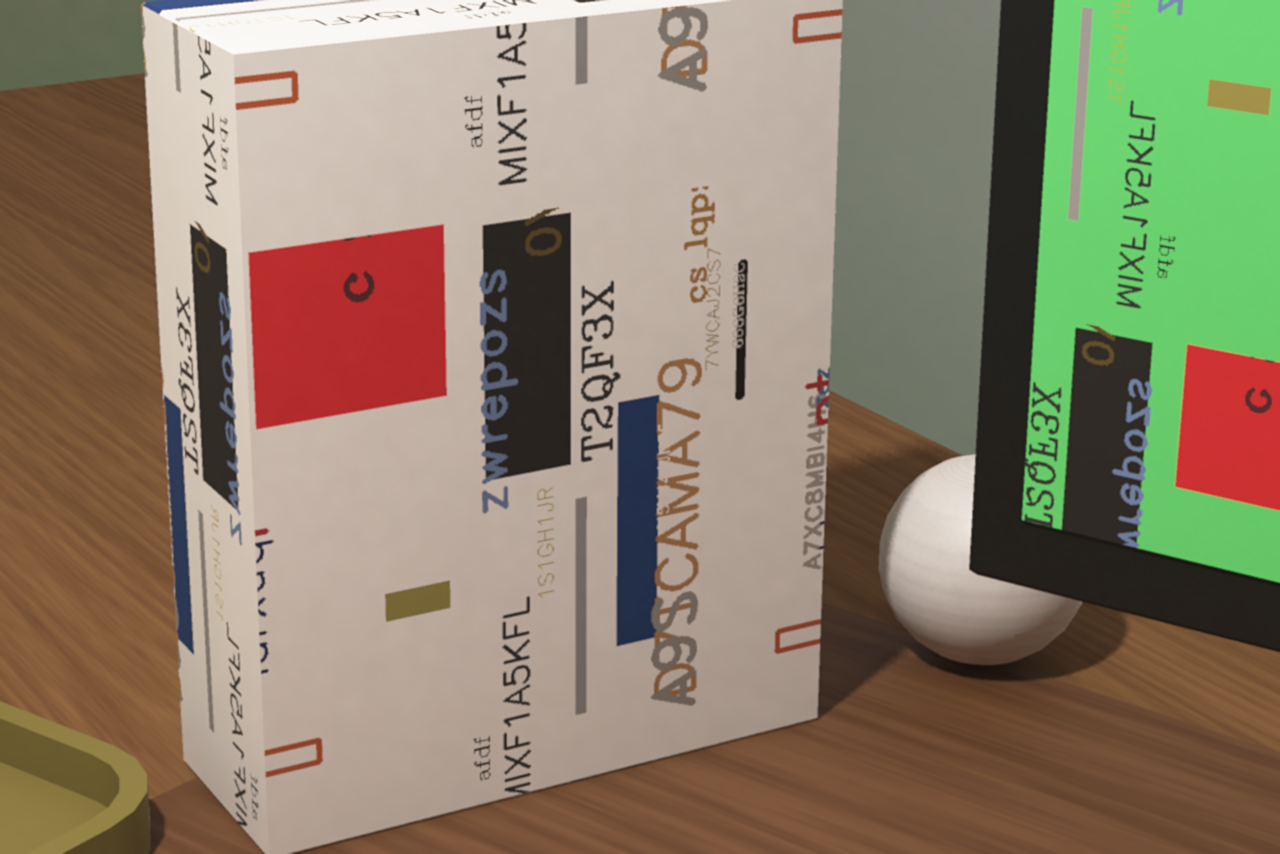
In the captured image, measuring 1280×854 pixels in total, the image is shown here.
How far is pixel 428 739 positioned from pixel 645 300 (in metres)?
0.116

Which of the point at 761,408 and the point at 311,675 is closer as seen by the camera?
the point at 311,675

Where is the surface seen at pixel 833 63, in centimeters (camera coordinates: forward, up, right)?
(63.9, 8.6, 4.6)

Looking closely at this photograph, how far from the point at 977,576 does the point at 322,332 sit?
19.9 centimetres

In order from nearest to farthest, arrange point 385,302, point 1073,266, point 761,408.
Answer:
point 1073,266
point 385,302
point 761,408

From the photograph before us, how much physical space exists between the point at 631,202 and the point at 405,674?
12.2 cm

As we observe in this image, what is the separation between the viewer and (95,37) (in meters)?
4.095

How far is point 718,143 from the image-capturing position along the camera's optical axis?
2.066 feet

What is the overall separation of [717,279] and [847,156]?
2.219 ft

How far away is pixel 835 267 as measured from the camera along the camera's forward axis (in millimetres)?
1331

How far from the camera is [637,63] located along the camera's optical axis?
61.2cm

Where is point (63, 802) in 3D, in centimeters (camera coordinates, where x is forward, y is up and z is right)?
(64.9, -9.0, -13.9)

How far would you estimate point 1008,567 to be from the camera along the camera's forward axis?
431mm

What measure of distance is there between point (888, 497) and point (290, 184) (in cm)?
31.7

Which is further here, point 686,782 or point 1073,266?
point 686,782

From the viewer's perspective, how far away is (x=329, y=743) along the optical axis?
0.628 metres

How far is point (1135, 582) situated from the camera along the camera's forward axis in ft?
1.375

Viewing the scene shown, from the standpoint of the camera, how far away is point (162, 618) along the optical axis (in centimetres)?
75.7

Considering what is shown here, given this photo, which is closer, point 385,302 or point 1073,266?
point 1073,266

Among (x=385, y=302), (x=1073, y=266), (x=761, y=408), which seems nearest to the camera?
(x=1073, y=266)

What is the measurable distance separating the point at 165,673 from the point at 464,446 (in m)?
0.148

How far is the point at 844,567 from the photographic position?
2.607 ft

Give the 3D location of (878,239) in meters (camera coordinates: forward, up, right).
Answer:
(1.297, 0.090, 0.114)
